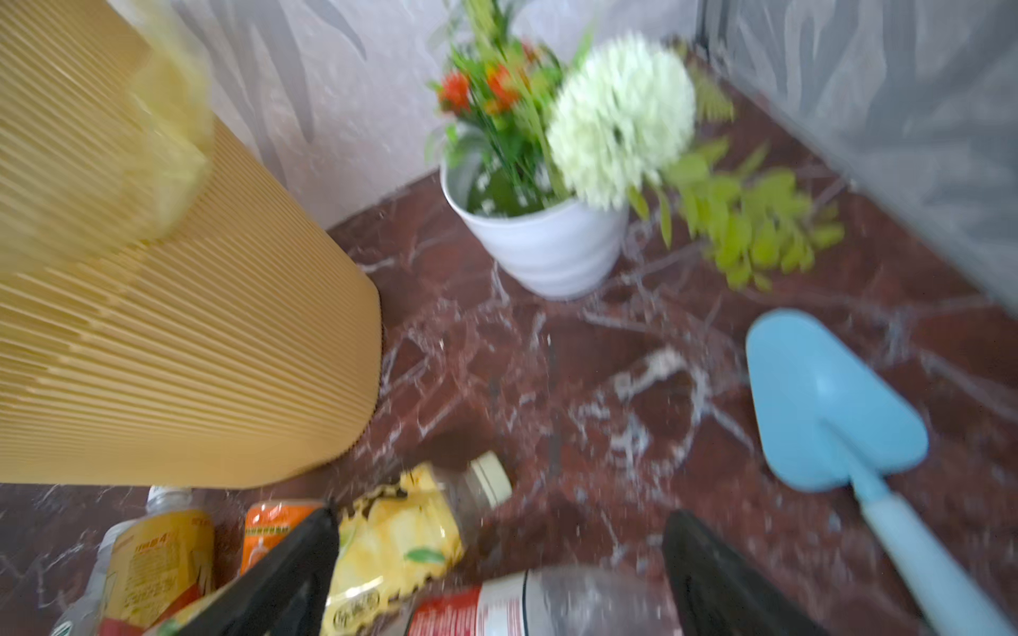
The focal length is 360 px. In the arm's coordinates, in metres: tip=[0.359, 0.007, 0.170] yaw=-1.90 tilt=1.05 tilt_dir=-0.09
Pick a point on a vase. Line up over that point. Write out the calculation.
Vase: at (556, 248)
Going straight down, the gripper lands at: (593, 537)
Offset right in the image ≈ 0.013 m, ignoring height (the point only appears left of the landing spot because of the viewpoint)
Offset up in the image ≈ 0.148 m
Image right, in the arm's axes = (cos(yaw), sin(yaw)) = (cos(-1.90), sin(-1.90)) = (-0.323, -0.946)
Image up, in the arm's axes = (-sin(yaw), cos(yaw)) = (0.946, -0.323)
Move = offset right × image right + offset up × image up = 0.013 × (-0.323, -0.946) + 0.148 × (0.946, -0.323) = (0.136, -0.060) m
New position = tip + move = (0.359, 0.007) + (0.136, -0.060) = (0.495, -0.053) m
Distance to move = √(0.136² + (-0.060)²) = 0.149 m
Already lined up (within 0.02 m)? 0.149 ≥ 0.02, so no
